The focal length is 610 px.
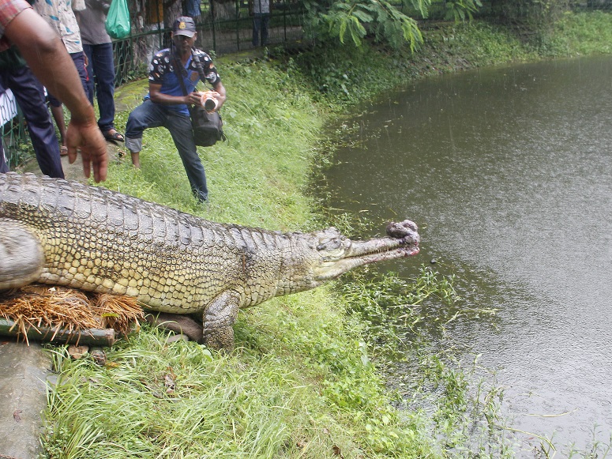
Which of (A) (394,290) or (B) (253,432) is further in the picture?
(A) (394,290)

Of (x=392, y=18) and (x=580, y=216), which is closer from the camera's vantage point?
(x=580, y=216)

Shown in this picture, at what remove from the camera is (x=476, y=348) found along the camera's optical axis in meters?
4.32

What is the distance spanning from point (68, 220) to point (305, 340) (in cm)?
177

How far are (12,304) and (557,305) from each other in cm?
387

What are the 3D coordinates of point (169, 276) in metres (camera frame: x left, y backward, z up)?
(0.76, -3.39, -0.26)

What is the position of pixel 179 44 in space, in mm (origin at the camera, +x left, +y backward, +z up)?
(1082, -5188, 1581)

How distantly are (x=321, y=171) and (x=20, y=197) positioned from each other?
544cm

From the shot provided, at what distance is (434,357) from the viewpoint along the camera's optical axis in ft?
13.6

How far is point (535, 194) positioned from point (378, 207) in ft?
5.87

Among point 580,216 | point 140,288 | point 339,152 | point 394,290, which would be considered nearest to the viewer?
point 140,288

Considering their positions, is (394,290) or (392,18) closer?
(394,290)

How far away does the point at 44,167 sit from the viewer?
4.23m

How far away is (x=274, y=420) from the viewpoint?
2897 millimetres

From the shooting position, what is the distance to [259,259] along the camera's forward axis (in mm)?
3850

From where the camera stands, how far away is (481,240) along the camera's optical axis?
5858 millimetres

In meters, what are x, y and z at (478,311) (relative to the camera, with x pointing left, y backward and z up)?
(-1.33, -4.75, -0.63)

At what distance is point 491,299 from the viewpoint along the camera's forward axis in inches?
193

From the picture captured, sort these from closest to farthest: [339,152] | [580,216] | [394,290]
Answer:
[394,290] → [580,216] → [339,152]

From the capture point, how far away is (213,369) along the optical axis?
3.19 metres

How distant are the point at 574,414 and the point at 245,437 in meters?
2.13

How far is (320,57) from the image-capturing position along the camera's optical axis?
42.3 ft

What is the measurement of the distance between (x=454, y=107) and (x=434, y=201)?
510 cm
